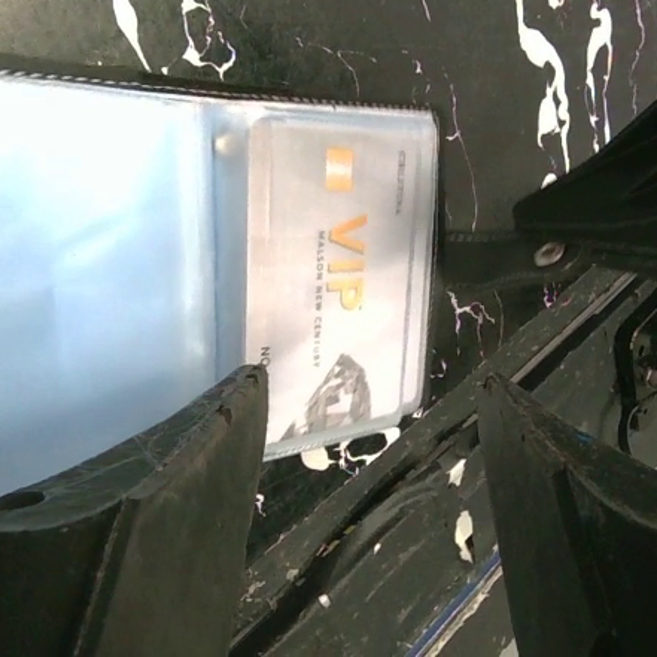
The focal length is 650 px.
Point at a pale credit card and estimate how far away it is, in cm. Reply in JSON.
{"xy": [341, 183], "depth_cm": 17.6}
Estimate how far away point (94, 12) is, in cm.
13.9
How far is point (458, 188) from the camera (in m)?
0.229
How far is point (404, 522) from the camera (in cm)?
25.2
